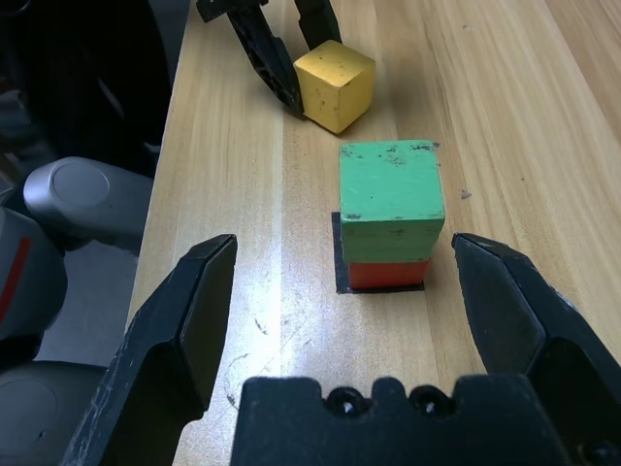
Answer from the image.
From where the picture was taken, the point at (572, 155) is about twenty-five centimetres away.
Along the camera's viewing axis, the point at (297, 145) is twenty-seven centimetres out.
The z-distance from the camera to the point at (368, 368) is nineteen centimetres.
